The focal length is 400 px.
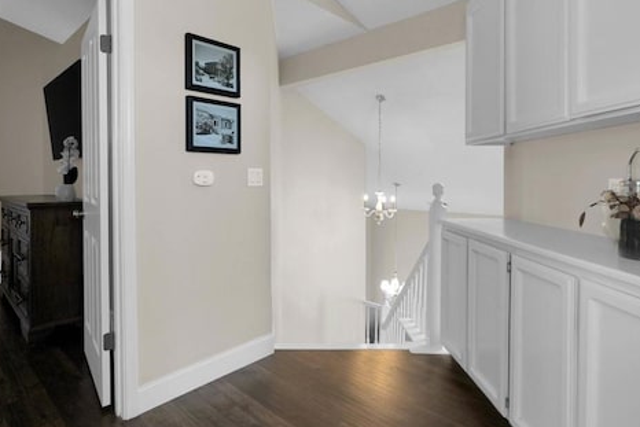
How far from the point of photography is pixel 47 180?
498 cm

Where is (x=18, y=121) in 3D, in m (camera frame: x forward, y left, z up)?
(5.18, 4.09, 1.25)

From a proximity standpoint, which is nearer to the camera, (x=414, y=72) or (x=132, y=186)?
(x=132, y=186)

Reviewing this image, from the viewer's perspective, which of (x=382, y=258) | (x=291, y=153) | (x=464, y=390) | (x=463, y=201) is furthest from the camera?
(x=382, y=258)

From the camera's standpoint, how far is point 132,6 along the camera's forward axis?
1.94 m

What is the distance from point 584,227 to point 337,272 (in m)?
4.63

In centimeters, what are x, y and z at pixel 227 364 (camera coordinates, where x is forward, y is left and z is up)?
(257, 58, -93)

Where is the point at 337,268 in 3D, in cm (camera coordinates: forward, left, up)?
(648, -25, -85)

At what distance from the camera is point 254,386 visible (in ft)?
8.01

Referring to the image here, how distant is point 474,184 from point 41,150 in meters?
6.12

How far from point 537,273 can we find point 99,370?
218cm

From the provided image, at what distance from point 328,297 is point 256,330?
3611 mm

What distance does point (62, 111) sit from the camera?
12.7 ft

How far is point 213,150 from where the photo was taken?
93.7 inches

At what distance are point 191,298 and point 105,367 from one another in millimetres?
539

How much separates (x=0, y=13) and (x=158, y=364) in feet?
16.2

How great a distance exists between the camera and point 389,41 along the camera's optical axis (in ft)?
11.0

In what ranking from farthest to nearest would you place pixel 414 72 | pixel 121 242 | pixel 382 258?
1. pixel 382 258
2. pixel 414 72
3. pixel 121 242

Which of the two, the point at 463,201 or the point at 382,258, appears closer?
the point at 463,201

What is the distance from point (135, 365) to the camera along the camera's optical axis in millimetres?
2105

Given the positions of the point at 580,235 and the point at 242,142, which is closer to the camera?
the point at 580,235

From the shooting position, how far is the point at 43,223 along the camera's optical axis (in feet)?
9.26

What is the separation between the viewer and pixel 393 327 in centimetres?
504
